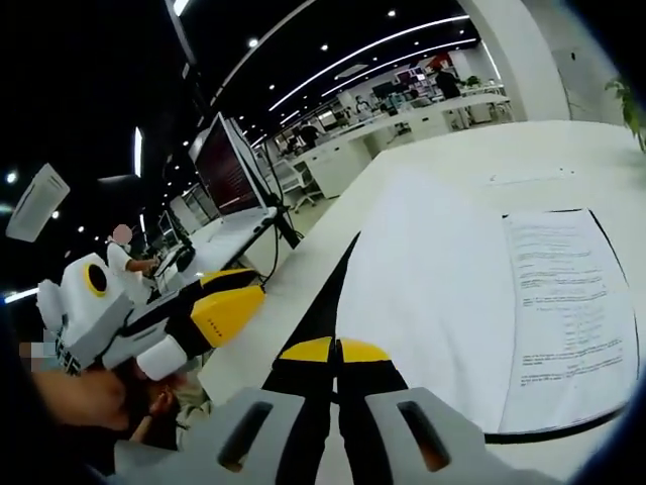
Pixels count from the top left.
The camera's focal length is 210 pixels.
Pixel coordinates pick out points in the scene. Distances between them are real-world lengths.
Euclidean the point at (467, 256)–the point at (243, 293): 26.7 cm
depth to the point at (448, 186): 41.9 cm
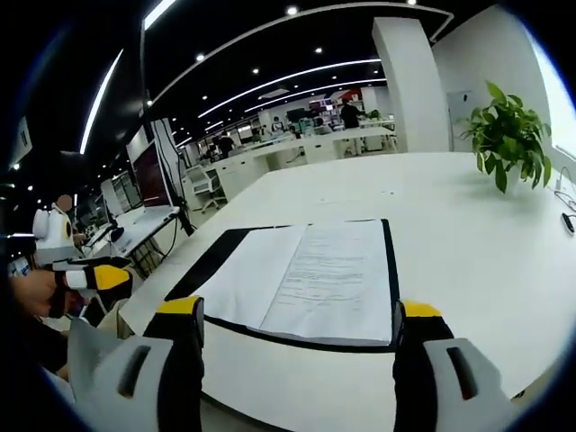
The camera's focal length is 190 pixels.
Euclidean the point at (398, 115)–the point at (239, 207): 271.7 cm
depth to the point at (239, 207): 76.9 cm
